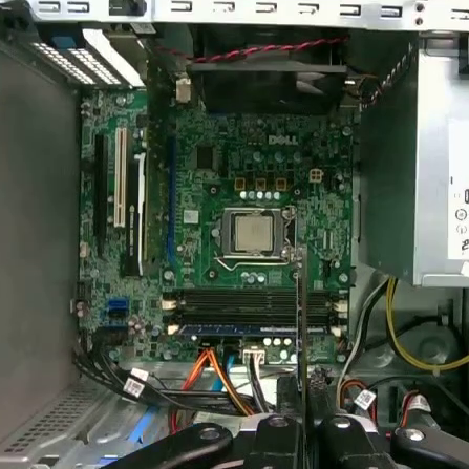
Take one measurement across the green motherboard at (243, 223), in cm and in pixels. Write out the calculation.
Real size ≈ 24.0 cm
Edge pixels: (81, 219), (351, 227)
Apparent size = √((351 − 81)² + (227 − 219)²) = 270 px
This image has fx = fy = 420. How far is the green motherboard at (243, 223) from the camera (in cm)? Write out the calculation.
Distance = focal length × real size ÷ apparent size = 420 × 24.0 ÷ 270 = 37.3 cm
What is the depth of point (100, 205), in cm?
36.3
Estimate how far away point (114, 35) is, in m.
0.253
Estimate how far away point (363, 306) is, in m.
0.370
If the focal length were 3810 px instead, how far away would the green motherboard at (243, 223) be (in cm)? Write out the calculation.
Distance = focal length × real size ÷ apparent size = 3810 × 24.0 ÷ 270 = 338.7 cm
